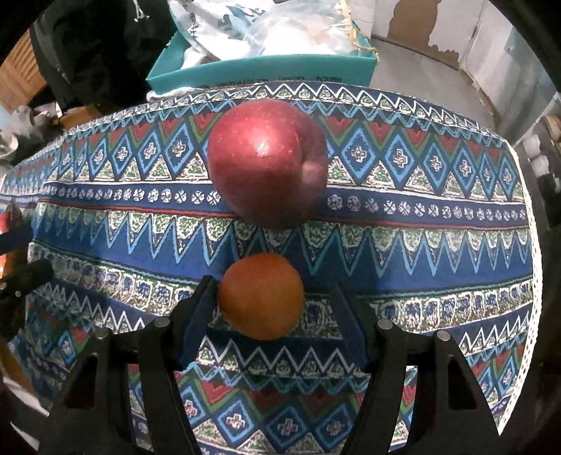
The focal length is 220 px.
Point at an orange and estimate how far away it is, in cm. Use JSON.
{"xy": [261, 296], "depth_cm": 9.5}
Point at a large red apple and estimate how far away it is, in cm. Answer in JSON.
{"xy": [268, 163], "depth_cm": 8.8}
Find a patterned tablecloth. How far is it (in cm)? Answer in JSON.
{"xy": [421, 224], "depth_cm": 13.4}
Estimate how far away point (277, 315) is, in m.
0.09
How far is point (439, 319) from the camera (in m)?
0.11
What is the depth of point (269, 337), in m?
0.10
